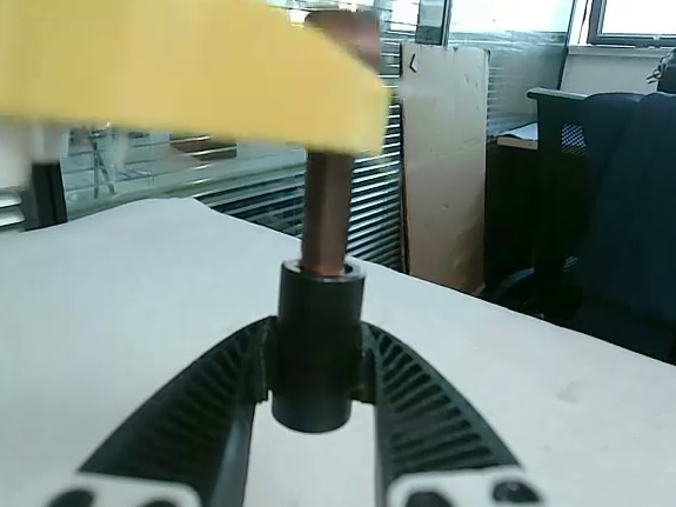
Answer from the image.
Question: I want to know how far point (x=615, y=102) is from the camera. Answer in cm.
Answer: I'd estimate 50.2 cm.

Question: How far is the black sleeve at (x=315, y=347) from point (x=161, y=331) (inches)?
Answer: They're about 13.2 in apart.

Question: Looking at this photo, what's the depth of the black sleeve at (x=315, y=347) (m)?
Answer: It's roughly 0.124 m from the lens.

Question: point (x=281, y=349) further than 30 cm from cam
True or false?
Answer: false

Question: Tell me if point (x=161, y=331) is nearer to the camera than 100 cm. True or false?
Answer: true

